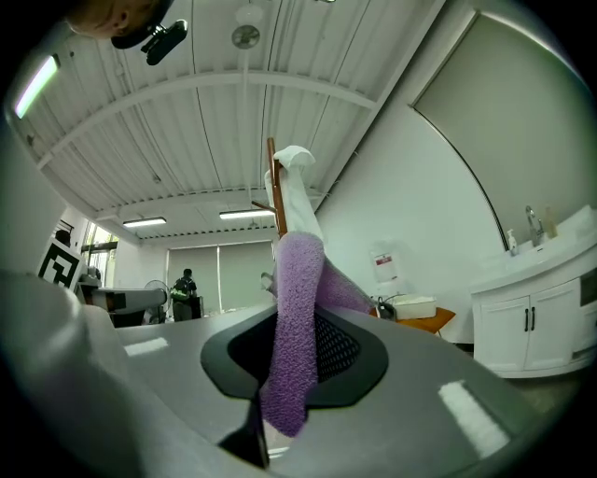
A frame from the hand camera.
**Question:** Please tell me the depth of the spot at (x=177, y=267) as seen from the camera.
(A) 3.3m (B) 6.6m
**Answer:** A

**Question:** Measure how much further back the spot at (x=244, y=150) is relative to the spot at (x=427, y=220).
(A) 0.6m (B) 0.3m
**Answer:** A

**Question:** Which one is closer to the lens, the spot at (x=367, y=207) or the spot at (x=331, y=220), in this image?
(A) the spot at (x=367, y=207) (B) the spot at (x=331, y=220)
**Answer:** A

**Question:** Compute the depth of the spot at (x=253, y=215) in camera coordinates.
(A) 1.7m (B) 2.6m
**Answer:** B

